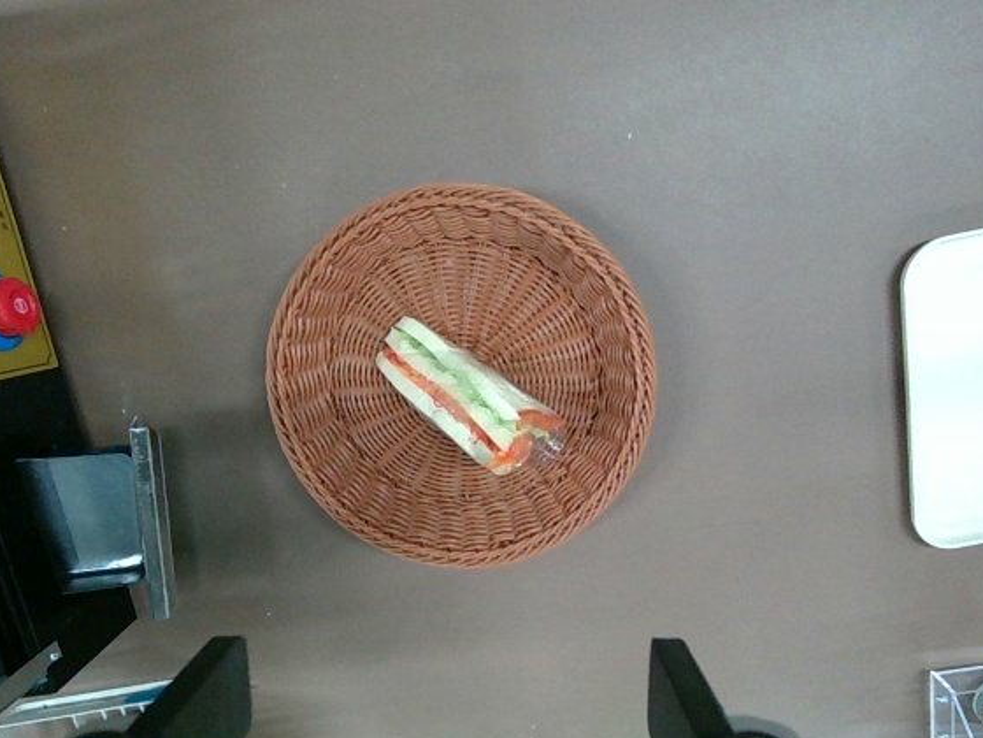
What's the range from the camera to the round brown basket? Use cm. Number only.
54.5
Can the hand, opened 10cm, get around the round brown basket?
No
